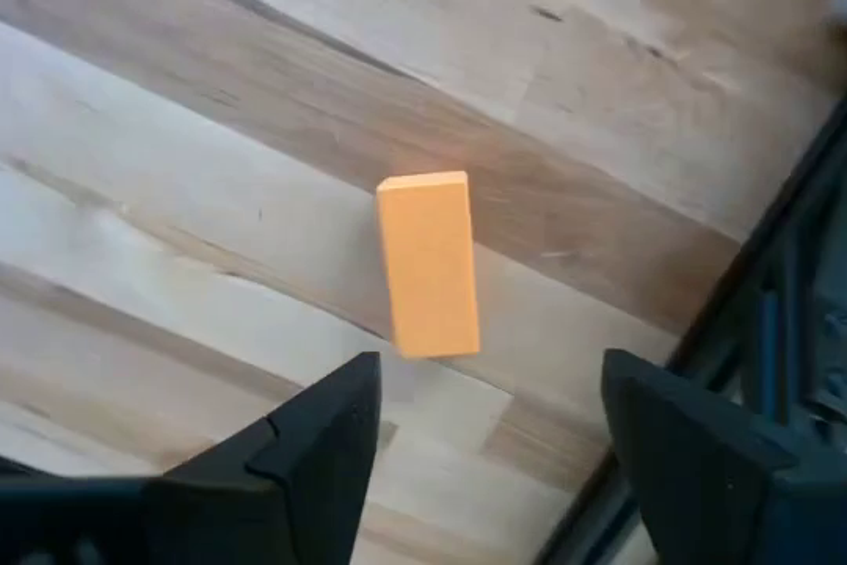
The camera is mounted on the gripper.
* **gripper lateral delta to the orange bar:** Left by 18 millimeters.
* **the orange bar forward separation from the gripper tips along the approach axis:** 65 millimeters.
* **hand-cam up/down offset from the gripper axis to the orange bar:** Up by 3 millimeters.
